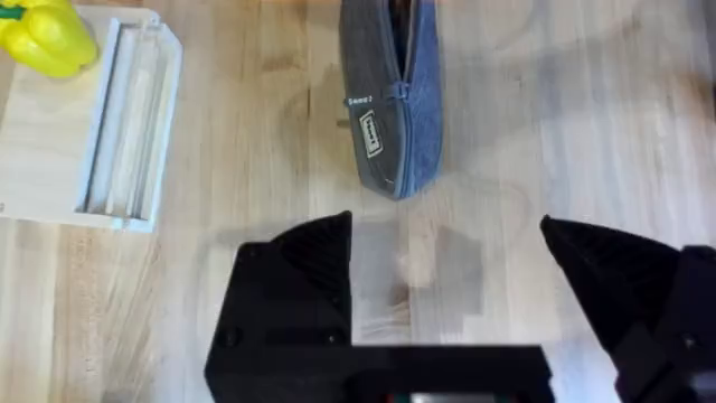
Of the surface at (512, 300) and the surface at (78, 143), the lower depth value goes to the surface at (78, 143).
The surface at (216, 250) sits 375 mm from the camera.
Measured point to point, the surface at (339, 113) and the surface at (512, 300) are 240 mm apart.
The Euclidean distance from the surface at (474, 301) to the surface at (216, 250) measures 243 mm.
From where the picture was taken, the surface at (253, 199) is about 382 mm away.
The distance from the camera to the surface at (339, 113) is 396 mm.
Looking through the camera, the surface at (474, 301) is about 376 mm away.
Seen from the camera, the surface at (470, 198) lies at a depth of 389 mm.
